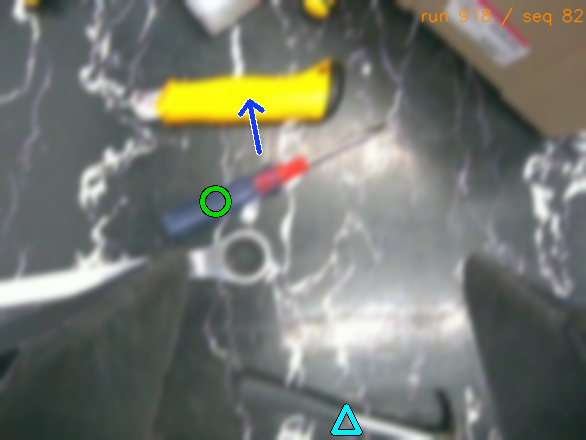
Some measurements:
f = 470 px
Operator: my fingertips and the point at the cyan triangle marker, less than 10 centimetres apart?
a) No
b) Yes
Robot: a
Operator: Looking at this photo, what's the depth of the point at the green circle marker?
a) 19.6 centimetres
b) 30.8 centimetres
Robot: b
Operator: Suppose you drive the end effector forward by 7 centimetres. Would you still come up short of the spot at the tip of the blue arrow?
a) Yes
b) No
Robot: a
